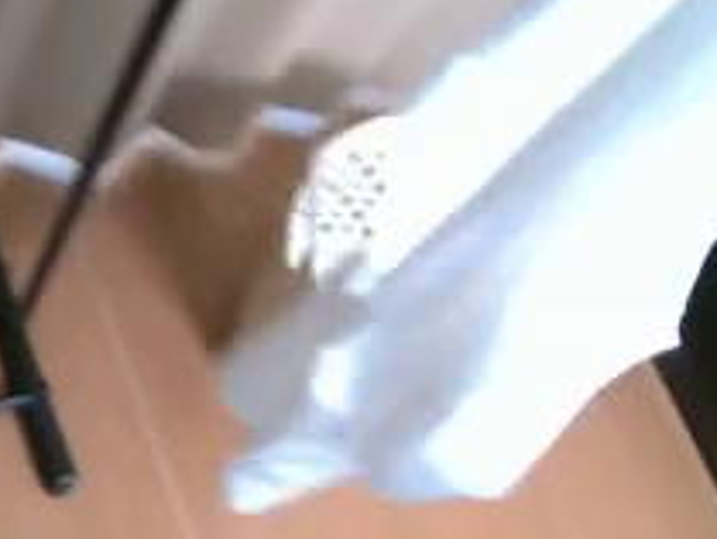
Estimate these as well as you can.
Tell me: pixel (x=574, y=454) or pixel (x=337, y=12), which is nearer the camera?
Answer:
pixel (x=337, y=12)
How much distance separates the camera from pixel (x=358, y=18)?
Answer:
about 4.8 ft
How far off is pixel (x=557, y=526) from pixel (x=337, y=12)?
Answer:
about 2.5 ft
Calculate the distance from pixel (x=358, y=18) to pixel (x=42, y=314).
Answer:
about 1.8 ft
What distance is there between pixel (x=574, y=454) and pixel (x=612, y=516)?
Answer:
about 0.3 ft
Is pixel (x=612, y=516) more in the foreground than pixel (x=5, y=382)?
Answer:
no
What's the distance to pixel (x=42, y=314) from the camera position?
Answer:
about 4.6 ft
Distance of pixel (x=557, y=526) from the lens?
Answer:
about 5.3 ft
